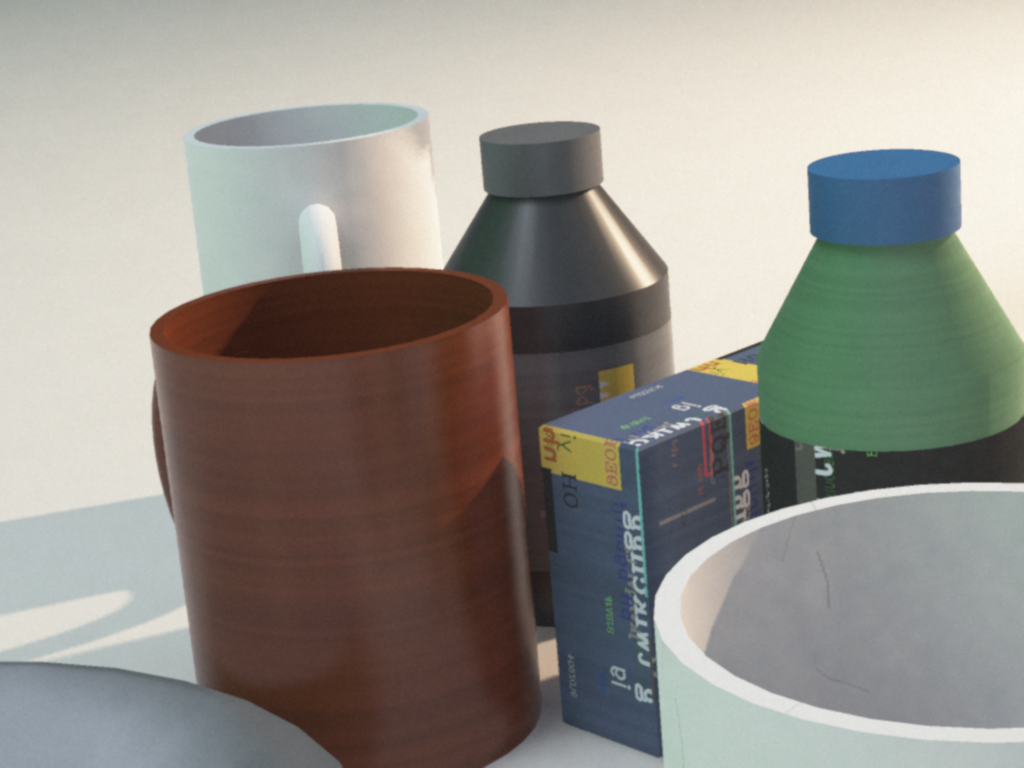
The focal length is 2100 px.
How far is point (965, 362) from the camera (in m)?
0.404
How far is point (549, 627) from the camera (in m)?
0.525
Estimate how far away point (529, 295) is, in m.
0.502
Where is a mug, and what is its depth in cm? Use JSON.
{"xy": [354, 509], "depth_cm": 42.9}
